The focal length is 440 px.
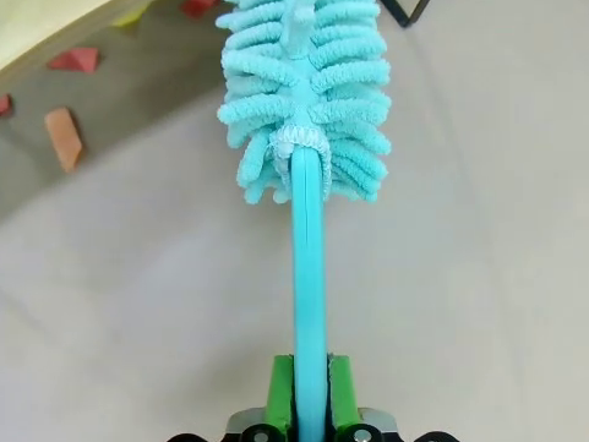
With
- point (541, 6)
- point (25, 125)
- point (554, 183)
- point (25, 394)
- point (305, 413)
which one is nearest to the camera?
point (305, 413)

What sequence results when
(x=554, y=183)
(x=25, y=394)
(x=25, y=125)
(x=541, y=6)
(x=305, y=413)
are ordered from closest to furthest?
(x=305, y=413) → (x=25, y=394) → (x=25, y=125) → (x=554, y=183) → (x=541, y=6)

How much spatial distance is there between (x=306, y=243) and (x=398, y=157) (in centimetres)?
21.2

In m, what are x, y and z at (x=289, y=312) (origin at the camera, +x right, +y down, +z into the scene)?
(-0.003, 0.062, 0.298)

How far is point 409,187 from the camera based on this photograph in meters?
0.317

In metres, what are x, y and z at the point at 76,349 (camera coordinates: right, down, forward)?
(-0.156, 0.089, 0.282)

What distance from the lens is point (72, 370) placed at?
279 millimetres

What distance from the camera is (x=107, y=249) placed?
0.965 ft

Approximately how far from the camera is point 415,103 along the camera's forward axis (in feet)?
1.076

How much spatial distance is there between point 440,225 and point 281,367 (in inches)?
8.63

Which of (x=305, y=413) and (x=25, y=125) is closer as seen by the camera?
(x=305, y=413)

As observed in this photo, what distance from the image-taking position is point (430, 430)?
292 millimetres

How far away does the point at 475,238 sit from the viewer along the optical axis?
316mm

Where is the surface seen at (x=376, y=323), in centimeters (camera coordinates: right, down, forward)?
(5.7, 7.1, 30.1)

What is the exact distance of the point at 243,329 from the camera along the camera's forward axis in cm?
29.4

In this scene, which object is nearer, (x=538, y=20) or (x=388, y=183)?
(x=388, y=183)

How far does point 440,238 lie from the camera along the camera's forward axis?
0.314 metres

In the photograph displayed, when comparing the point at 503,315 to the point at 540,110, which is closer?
the point at 503,315

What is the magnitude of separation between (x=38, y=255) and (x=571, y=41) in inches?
19.92

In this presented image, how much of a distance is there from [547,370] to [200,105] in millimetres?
342

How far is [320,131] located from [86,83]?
256mm

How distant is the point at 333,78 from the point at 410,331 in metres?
0.215

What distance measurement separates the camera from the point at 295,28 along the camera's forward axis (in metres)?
0.146
